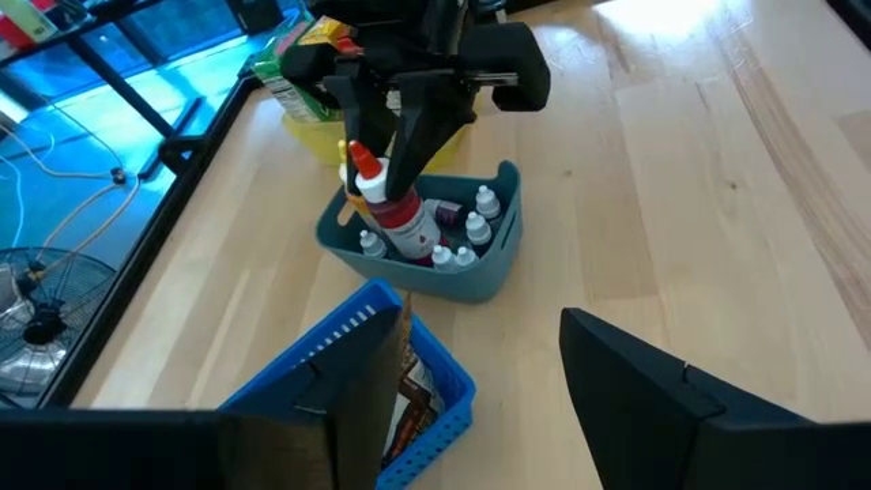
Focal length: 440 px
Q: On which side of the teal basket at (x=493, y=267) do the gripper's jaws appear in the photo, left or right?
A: left
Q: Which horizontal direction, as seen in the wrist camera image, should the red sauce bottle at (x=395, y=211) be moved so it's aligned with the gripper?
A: right
